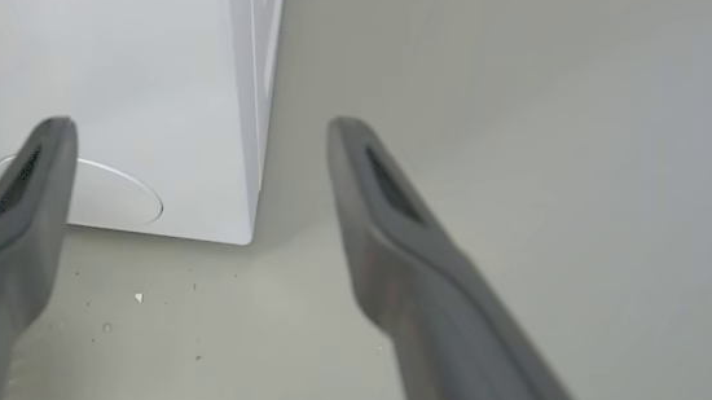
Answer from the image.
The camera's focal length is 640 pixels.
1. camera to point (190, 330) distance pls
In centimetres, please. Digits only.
46.9
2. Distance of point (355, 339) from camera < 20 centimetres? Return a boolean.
false
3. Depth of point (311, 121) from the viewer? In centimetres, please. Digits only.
55.8
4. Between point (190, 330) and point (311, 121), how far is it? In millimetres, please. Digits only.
204
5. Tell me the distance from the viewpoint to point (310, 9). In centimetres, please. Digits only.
62.1
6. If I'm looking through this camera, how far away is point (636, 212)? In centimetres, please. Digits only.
54.7
